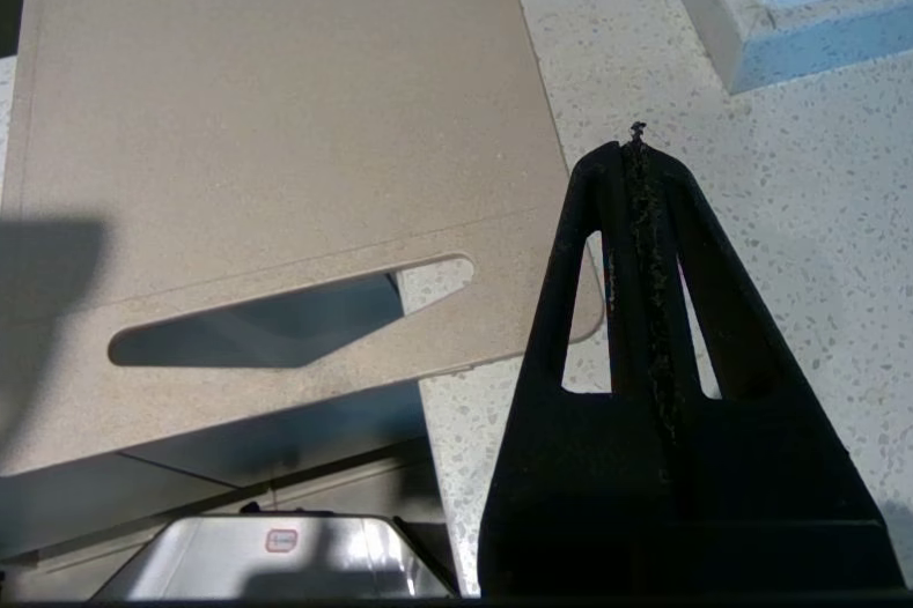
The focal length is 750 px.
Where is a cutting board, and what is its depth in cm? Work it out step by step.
Position in the image: (255, 78)
Opposite edges: (5, 162), (531, 42)
Apparent span = √((531 − 5)² + (162 − 42)²) = 540 px
True span ≈ 26.4 cm
Depth = focal length × true span ÷ apparent span = 750 × 26.4 ÷ 540 = 36.7 cm
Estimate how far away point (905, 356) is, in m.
0.310
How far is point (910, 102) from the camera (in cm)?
36.8
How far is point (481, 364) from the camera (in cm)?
30.1
